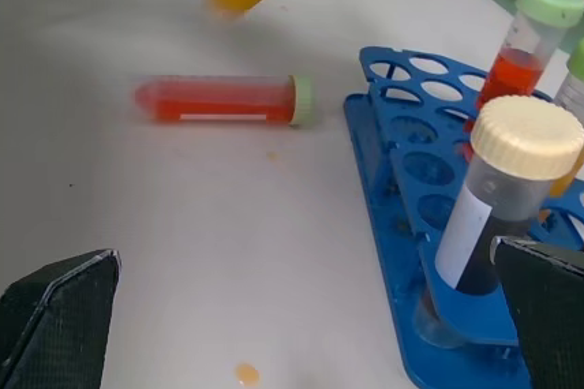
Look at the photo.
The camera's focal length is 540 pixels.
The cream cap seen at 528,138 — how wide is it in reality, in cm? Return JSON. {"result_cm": 3.3}
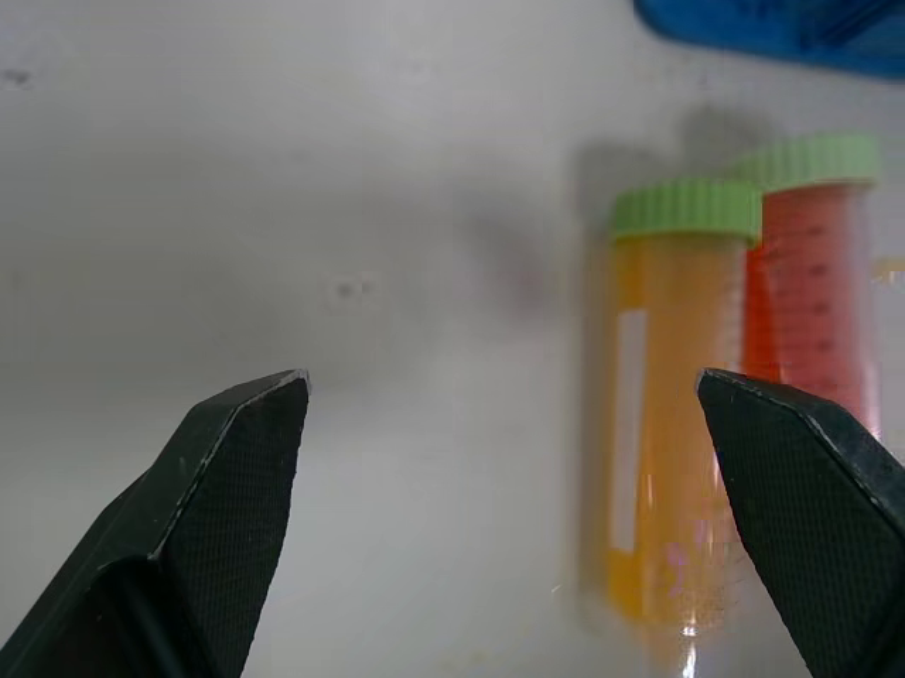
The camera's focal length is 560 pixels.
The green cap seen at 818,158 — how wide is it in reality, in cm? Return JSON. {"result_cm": 1.2}
